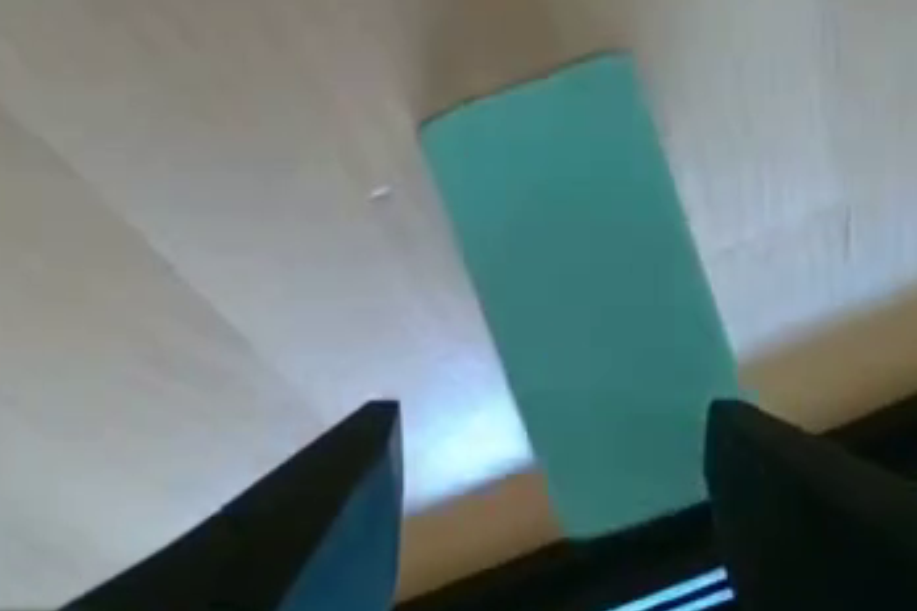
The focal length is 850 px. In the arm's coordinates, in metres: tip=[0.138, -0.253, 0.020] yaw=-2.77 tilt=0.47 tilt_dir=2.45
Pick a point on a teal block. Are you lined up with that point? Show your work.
Teal block: pixel (583, 380)
Spot straight below the gripper: (535, 443)
Error right in the image ≈ 0.008 m
Error up in the image ≈ 0.007 m
Image right, in the arm's axes = (cos(yaw), sin(yaw)) = (cos(-2.77), sin(-2.77)) = (-0.932, -0.363)
Image up, in the arm's axes = (-sin(yaw), cos(yaw)) = (0.363, -0.932)
Move = error right × image right + error up × image up = 0.008 × (-0.932, -0.363) + 0.007 × (0.363, -0.932) = (-0.005, -0.009) m
Goal = tip + move = (0.138, -0.253) + (-0.005, -0.009) = (0.133, -0.262) m
Length of the move = √((-0.005)² + (-0.009)²) = 0.010 m
Lined up (within 0.02 m)? 0.010 < 0.02, so yes
